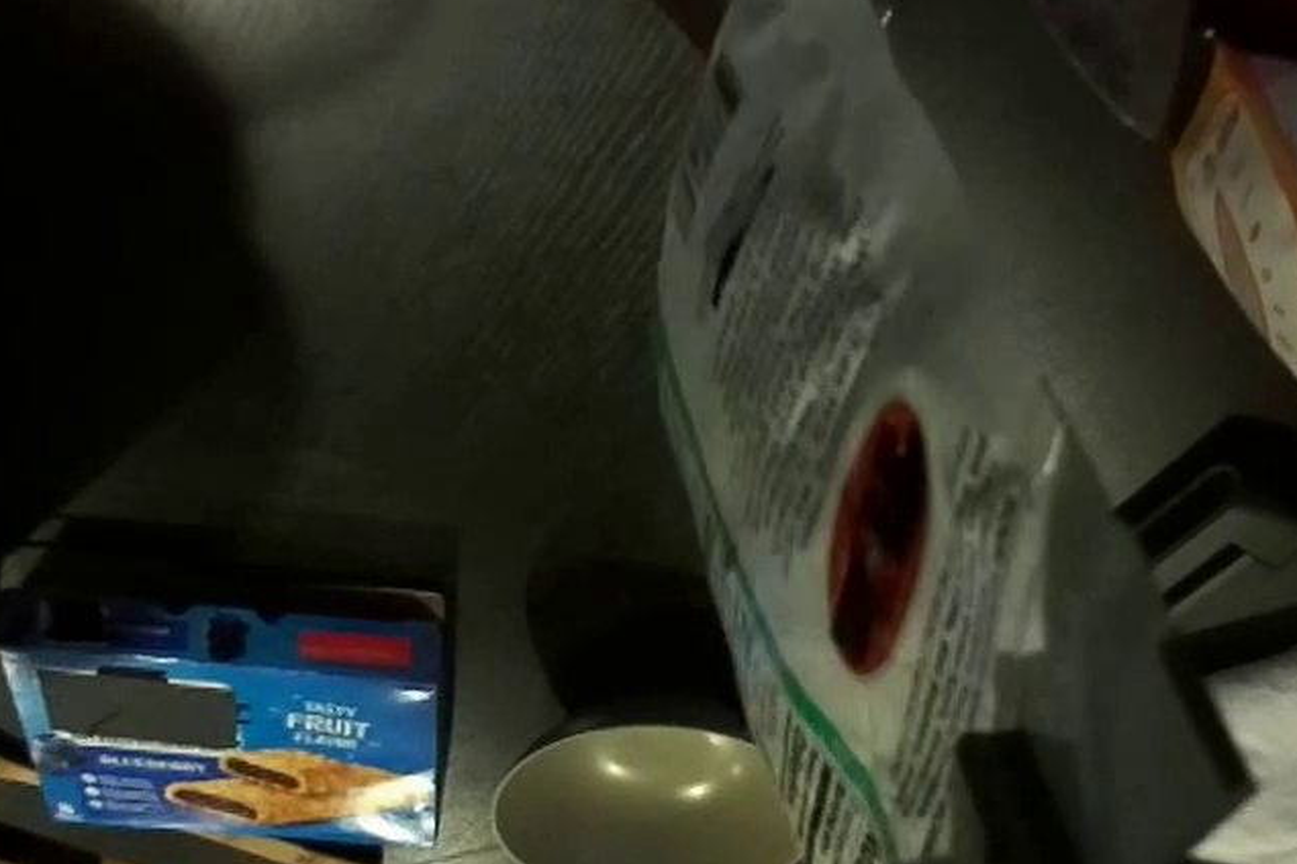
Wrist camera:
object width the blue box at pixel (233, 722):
19.6cm.
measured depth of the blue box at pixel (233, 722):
71.3cm.
